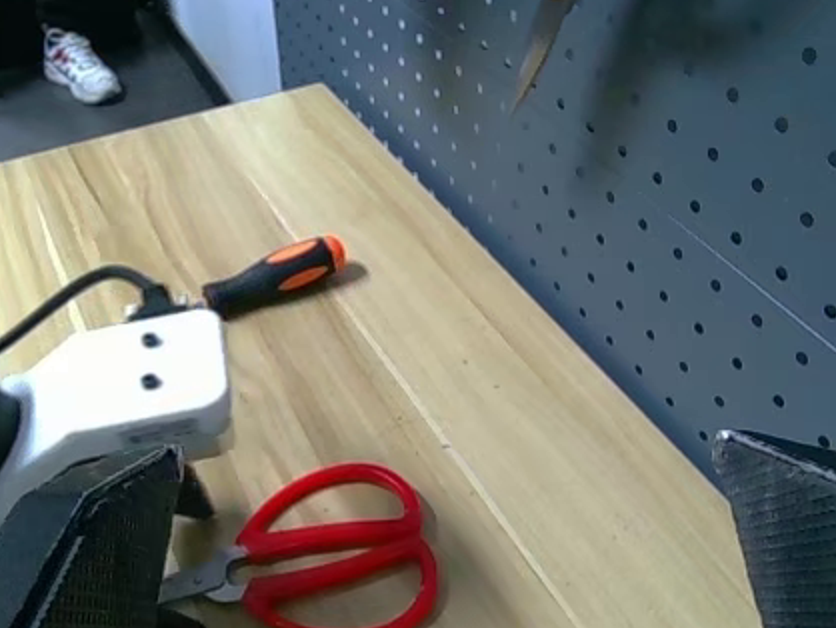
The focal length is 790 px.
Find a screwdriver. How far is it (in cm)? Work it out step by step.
Position in the image: (297, 267)
Edge pixels: (207, 303), (343, 249)
Apparent size = √((343 - 207)² + (303 - 249)²) = 146 px
Real size ≈ 8.7 cm
Distance from the camera = focal length · real size / apparent size = 790 · 8.7 / 146 = 47.1 cm
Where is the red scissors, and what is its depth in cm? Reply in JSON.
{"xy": [391, 539], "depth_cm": 34.7}
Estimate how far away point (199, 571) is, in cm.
34.0
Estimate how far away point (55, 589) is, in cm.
6.6
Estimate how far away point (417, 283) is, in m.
0.48
